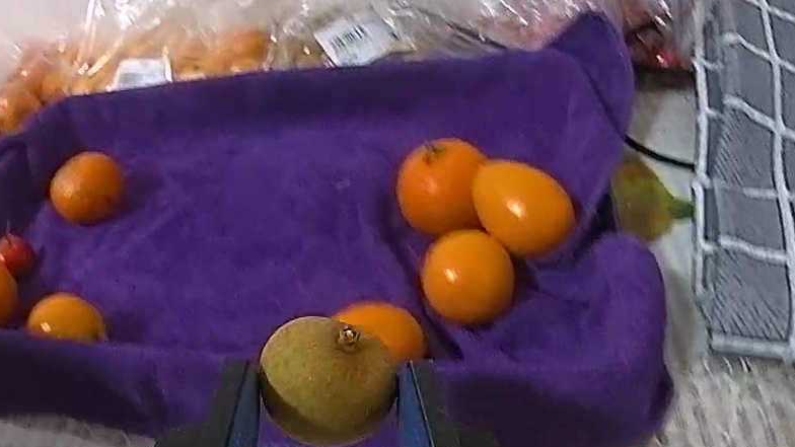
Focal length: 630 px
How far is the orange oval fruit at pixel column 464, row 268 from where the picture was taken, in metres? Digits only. 0.213
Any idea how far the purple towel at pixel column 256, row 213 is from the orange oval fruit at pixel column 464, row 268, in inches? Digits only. 5.0
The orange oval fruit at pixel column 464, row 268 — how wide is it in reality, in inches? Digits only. 1.3
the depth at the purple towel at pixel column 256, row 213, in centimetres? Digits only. 30.7
